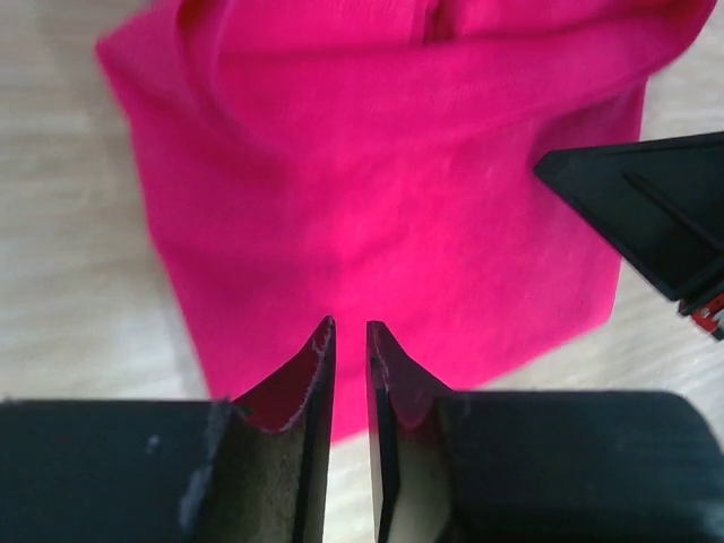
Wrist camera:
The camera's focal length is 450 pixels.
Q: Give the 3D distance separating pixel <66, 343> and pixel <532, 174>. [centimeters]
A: approx. 20.6 cm
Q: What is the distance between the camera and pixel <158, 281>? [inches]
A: approx. 6.3 in
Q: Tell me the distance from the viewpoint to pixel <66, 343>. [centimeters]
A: approx. 15.3 cm
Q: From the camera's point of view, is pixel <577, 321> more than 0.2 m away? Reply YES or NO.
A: YES
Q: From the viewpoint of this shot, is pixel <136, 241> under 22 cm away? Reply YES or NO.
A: YES
